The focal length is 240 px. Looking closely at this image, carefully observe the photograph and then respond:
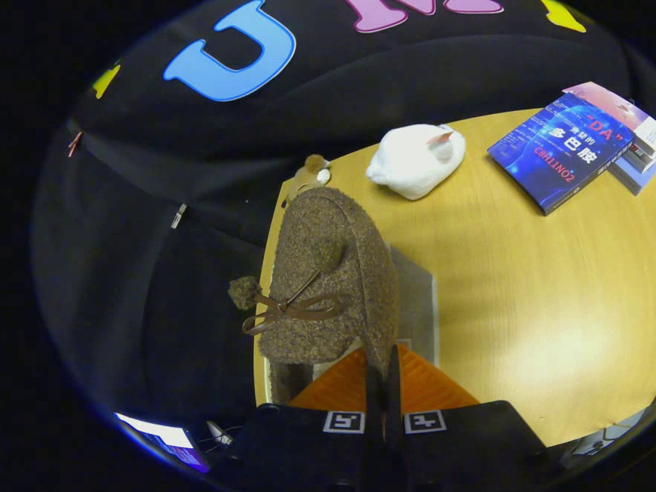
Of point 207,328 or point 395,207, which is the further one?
point 207,328

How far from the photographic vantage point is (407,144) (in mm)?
365

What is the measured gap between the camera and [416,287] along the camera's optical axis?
29.7cm

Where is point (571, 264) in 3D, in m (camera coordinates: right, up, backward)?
(0.344, -0.029, -0.218)

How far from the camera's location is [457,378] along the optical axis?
10.86 inches

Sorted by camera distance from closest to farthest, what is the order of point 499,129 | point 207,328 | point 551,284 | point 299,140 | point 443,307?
1. point 551,284
2. point 443,307
3. point 499,129
4. point 299,140
5. point 207,328

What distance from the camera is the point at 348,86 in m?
0.478

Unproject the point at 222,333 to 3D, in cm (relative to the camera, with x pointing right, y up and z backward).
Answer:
(-46.4, -40.2, -88.9)

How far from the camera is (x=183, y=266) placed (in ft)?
2.852

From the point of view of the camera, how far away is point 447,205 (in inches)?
15.80

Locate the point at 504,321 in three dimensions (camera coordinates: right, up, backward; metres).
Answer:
(0.246, -0.127, -0.266)

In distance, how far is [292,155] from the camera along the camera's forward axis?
775 millimetres

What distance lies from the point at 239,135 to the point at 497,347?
2.917ft

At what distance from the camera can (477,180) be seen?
377 millimetres

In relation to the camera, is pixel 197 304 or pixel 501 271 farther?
pixel 197 304

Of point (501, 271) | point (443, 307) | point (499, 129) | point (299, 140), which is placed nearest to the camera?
point (501, 271)

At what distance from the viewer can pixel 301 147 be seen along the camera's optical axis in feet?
2.392

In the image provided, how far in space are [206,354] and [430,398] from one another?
101.4cm

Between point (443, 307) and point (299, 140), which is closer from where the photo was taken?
point (443, 307)

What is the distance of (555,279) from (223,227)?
1134mm

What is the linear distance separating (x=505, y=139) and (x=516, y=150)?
3.9 cm

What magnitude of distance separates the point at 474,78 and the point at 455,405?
677mm

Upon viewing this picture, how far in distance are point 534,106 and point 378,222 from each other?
57.3 cm
